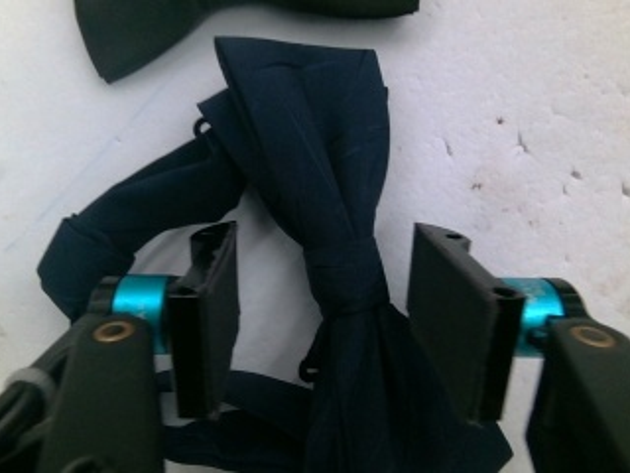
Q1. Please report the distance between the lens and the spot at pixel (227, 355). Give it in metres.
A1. It's roughly 0.081 metres from the lens.

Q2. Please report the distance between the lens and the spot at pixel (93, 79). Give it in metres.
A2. It's roughly 0.126 metres from the lens.

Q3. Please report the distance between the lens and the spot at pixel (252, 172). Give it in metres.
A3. It's roughly 0.100 metres from the lens.

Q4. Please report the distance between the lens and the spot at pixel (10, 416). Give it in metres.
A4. It's roughly 0.052 metres from the lens.

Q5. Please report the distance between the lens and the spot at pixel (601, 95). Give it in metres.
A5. It's roughly 0.128 metres from the lens.

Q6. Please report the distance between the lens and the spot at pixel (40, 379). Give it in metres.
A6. It's roughly 0.059 metres from the lens.

